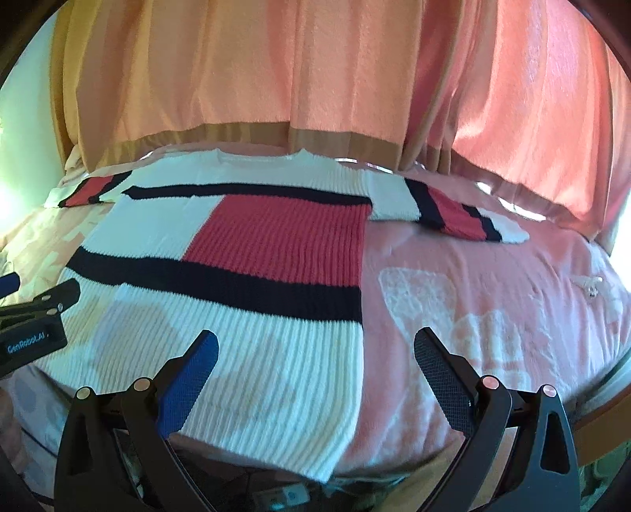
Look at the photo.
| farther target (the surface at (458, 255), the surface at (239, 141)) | the surface at (239, 141) |
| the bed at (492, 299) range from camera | 27 cm |
